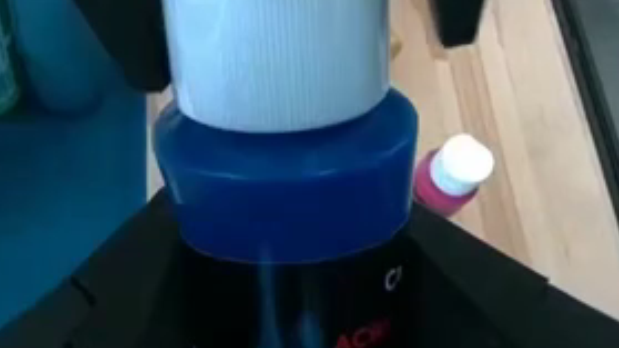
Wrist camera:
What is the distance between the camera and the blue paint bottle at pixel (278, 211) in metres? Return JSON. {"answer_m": 0.087}
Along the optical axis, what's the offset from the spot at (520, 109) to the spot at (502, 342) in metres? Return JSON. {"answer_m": -0.468}
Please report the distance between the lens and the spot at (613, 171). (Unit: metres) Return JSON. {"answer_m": 0.531}
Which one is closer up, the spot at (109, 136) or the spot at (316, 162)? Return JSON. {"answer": "spot at (316, 162)"}
